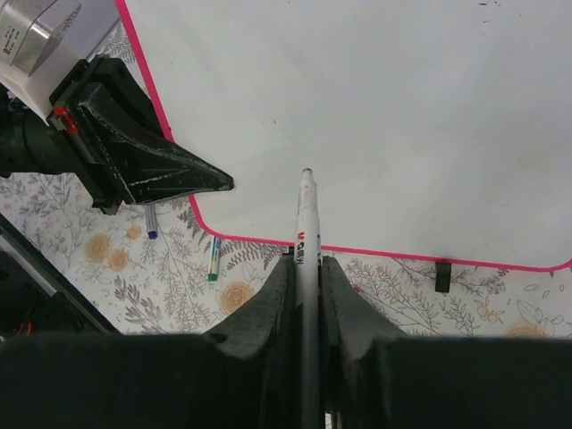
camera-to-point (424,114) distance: 244 mm.
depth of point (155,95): 267 mm.
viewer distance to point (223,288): 443 mm.
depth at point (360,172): 294 mm.
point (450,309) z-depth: 362 mm.
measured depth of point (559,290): 338 mm.
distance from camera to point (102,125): 271 mm.
